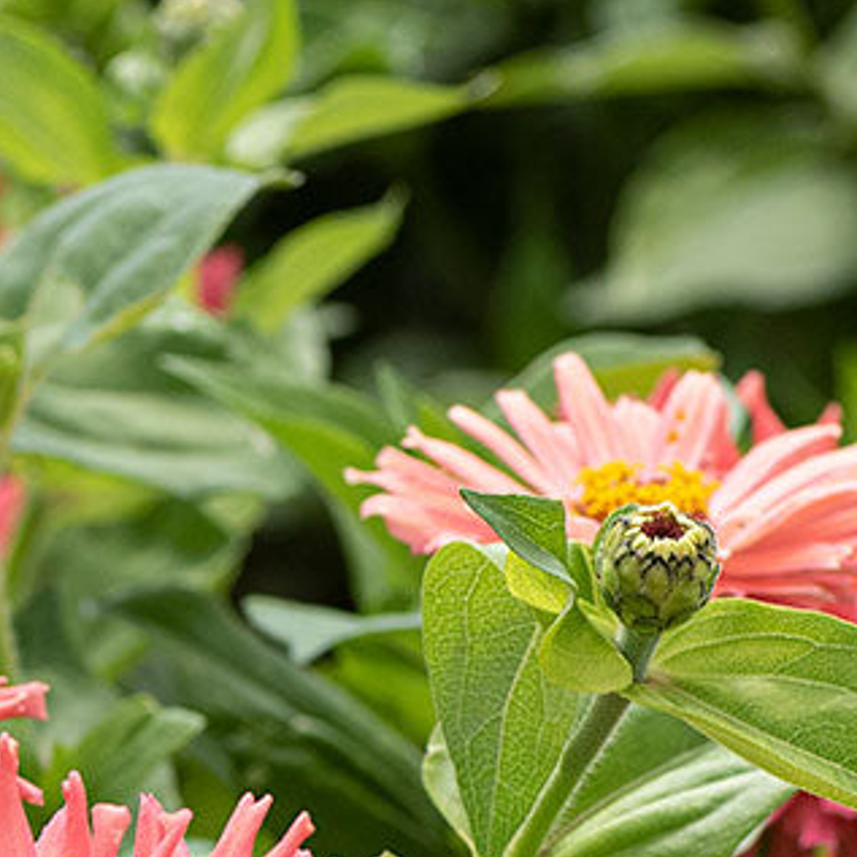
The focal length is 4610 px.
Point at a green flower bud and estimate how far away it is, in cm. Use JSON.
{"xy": [655, 563], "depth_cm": 53.1}
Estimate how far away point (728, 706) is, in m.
0.56
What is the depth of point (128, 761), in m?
0.66
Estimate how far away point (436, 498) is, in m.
0.62
